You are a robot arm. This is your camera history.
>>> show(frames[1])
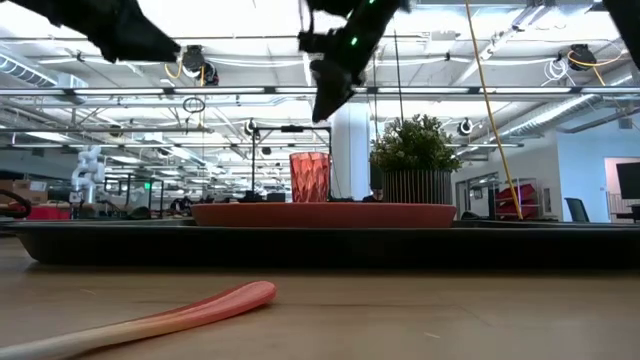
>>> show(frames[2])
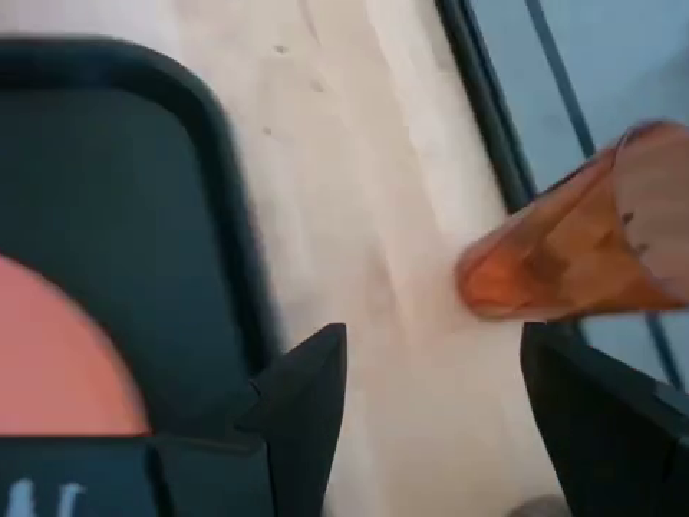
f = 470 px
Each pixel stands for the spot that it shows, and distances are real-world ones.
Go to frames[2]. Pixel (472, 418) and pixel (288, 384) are 25.9 centimeters apart.
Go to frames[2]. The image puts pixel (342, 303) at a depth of 29.2 centimeters.
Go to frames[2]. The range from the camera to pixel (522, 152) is 33.5 centimeters.
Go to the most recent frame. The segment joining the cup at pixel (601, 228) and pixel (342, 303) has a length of 15.6 centimeters.
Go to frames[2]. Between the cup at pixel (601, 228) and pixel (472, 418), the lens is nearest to the cup at pixel (601, 228).
